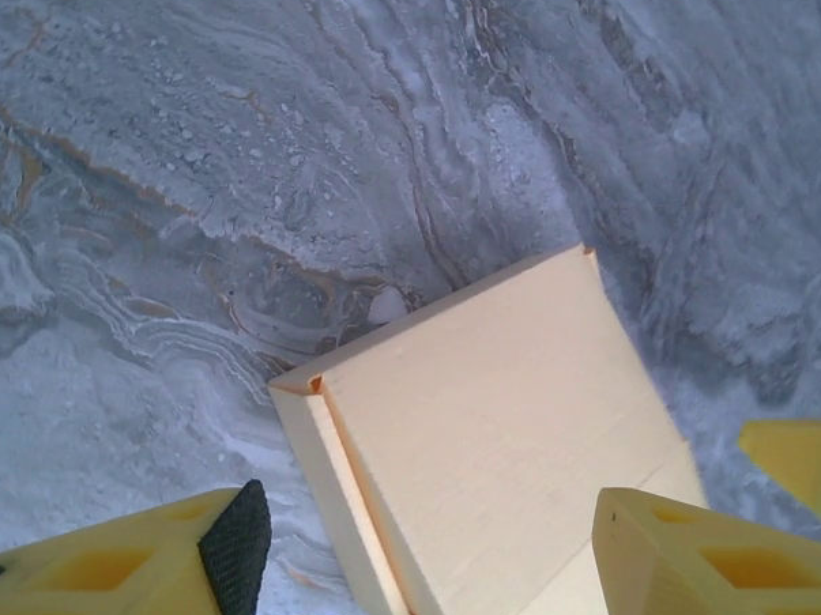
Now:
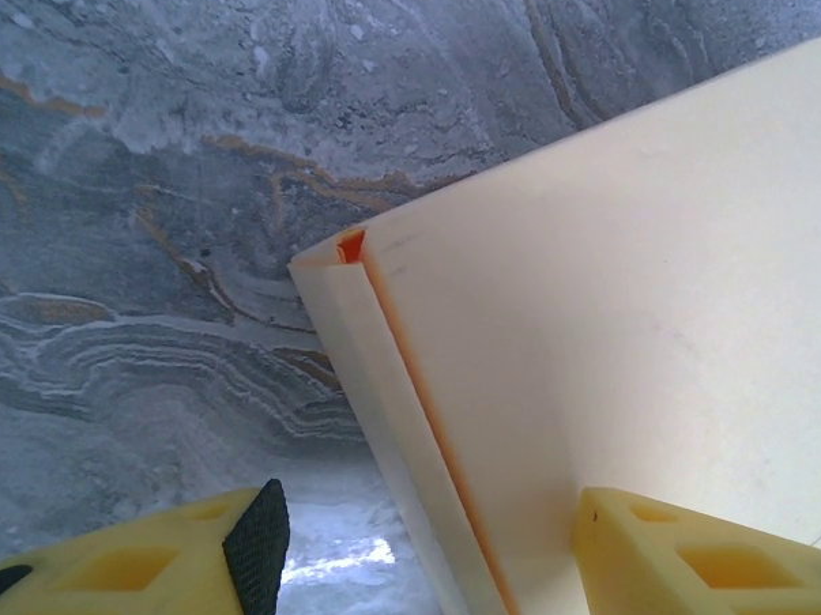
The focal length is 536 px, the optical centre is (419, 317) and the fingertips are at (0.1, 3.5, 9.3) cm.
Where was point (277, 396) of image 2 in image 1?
[253, 378]
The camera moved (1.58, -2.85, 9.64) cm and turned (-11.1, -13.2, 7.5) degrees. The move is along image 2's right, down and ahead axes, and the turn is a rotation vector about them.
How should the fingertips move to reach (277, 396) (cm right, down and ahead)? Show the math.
Same point in image 1: (253, 378)
Lens distortion: small
Corrected for the turn = (253, 378) rotated by (11.1, 13.2, -7.5) degrees = (384, 286)
Parallax in y = 286 - 396 = -110 px
Pixels from centre = 286 - 317 = -31 px
Depth = (focal length * move down - pixels from centre * move ahead) / parallax = (536 * (-2.85) - (-31) * 9.64) / (-110) = (-1527.6 - (-298.84)) / (-110) = -1228.76 / (-110) = 11.2 cm
Right of the camera = (x - centre x) * depth / focal length = (277 - 419) * 11.2 / 536 = -3.0 cm
Down from the camera = (y - centre y) * depth / focal length = (396 - 317) * 11.2 / 536 = 1.7 cm
From the fingertips = (right, down, depth) - fingertips = (-3.0, 1.7, 11.2) - (0.1, 3.5, 9.3) = (-3.1, -1.8, 1.9) cm
Is that point where the fingertips would close? no
